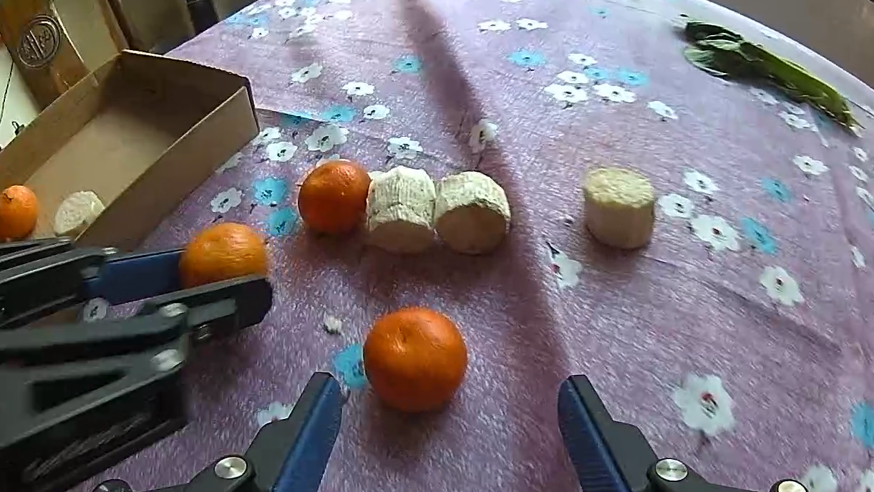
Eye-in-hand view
<question>Taking the box at pixel <145, 126> as the reference point, is the purple floral cloth at pixel <817, 316> to the right or to the left in the picture?
a: right
b: left</question>
<answer>a</answer>
<question>In camera terms, the target is the purple floral cloth at pixel <817, 316>: what left/right, up/down and forward/back move should the tangerine at pixel <416, 359> make to get there?
a: right by 189 mm, then up by 4 mm, then forward by 25 mm
b: left by 189 mm, then up by 4 mm, then forward by 25 mm</question>
<answer>a</answer>
<question>Is the purple floral cloth at pixel <817, 316> farther from the camera or closer to it than the box at pixel <145, 126>?
a: closer
b: farther</question>
<answer>a</answer>
<question>Image question: is the box at pixel <145, 126> up or down from the purple floral cloth at pixel <817, 316>?
a: up
b: down</question>
<answer>a</answer>
<question>With the gripper camera view in mind, would the tangerine be wider than 60 mm?
a: No
b: Yes</question>
<answer>a</answer>
